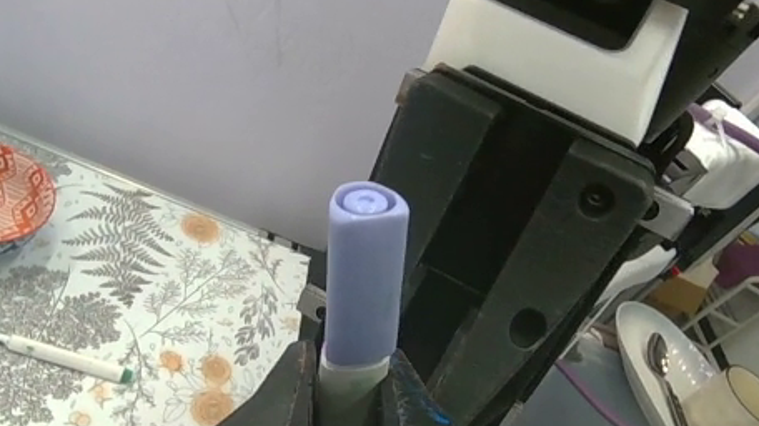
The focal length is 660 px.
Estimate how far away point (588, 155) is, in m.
0.145
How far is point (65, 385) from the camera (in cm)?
49.8
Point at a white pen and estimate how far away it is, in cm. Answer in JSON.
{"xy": [39, 350], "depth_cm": 49.7}
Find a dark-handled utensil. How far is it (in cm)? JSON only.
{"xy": [656, 356], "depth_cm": 88.9}
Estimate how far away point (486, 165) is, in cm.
16.4
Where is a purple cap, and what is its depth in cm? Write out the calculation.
Position in the image: (368, 212)
Edge pixels: (327, 272), (402, 276)
Size in pixels = sqrt((402 - 327)**2 + (276 - 272)**2) = 75 px
Actual size ~ 1.2 cm
Depth = focal length * actual size / size in pixels = 660 * 1.2 / 75 = 10.6 cm
